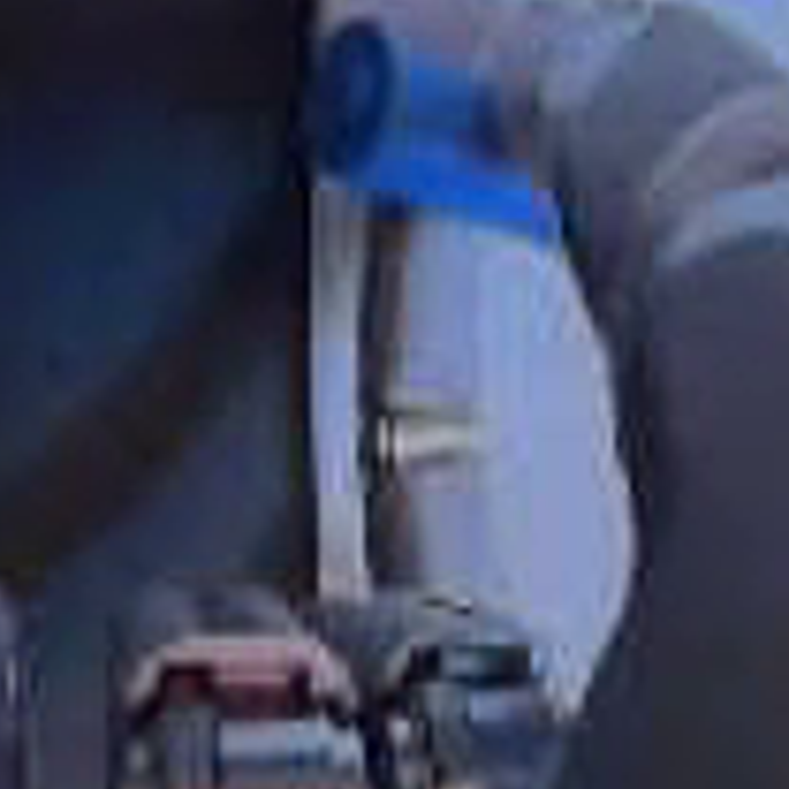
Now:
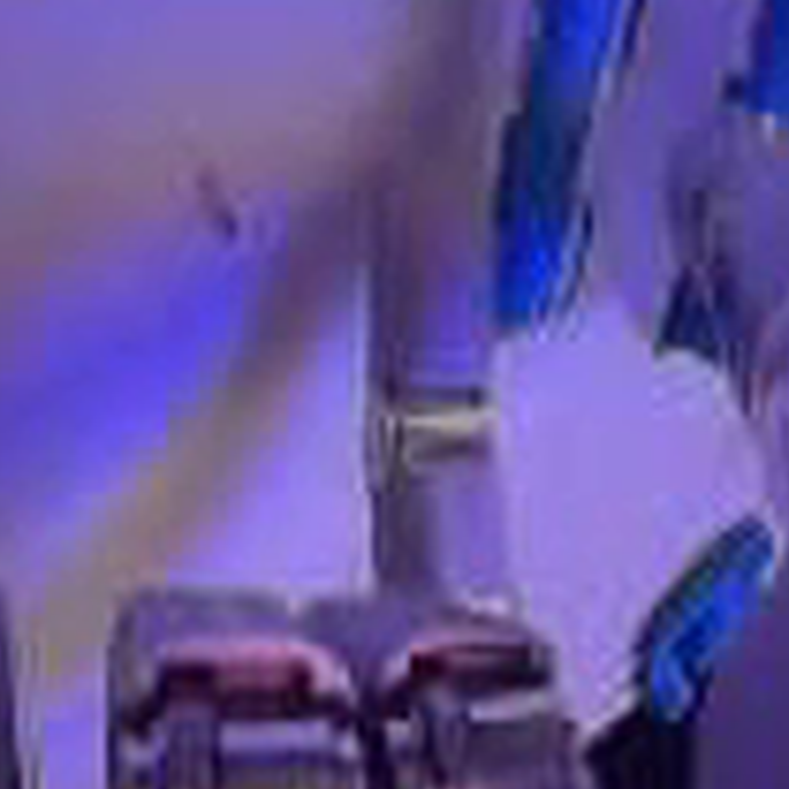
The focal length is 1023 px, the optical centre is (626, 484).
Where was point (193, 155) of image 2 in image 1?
out of view
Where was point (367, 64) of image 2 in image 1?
out of view
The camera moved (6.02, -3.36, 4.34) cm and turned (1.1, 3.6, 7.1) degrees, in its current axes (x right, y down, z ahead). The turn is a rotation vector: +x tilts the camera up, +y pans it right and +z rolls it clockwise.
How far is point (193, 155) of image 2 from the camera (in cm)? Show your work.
In image 1: out of view, so can't triangulate
Depth ≈ 10.6 cm
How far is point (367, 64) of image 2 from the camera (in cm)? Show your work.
In image 1: out of view, so can't triangulate
Depth ≈ 11.5 cm
